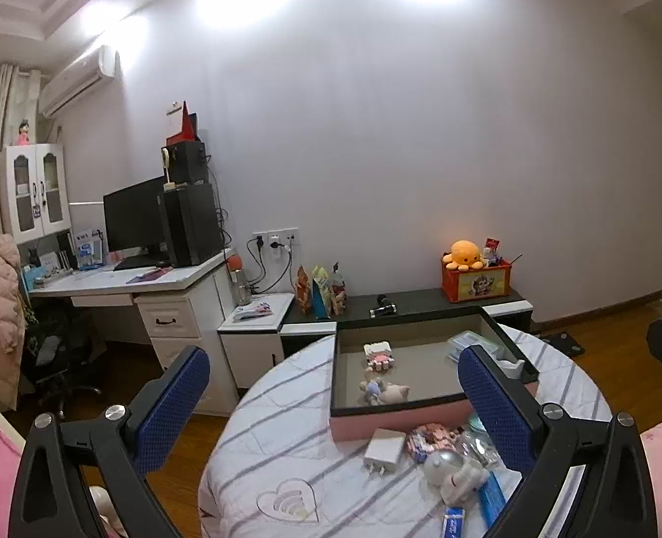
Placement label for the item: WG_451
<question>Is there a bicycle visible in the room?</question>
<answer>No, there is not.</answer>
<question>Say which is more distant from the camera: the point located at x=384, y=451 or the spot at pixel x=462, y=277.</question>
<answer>the spot at pixel x=462, y=277</answer>
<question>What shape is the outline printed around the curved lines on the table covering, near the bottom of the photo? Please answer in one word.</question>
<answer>Heart</answer>
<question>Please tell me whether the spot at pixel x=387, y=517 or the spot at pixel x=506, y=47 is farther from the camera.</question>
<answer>the spot at pixel x=506, y=47</answer>
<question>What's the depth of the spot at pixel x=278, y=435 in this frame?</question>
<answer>about 14 inches</answer>
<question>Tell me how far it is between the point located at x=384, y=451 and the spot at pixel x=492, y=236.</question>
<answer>about 57 inches</answer>
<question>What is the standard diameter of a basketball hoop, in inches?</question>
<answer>18 inches</answer>
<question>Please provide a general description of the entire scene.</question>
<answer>The photo shows an indoor room with a pale wall, a wooden floor and a desk holding a computer monitor on the left. In the foreground, a table with a pale, striped covering holds an open box and various small items, while a low cabinet stands against the wall behind it. Two dark gripper fingers with blue pads are visible at the lower left and lower right.</answer>
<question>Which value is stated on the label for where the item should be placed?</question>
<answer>WG_451</answer>
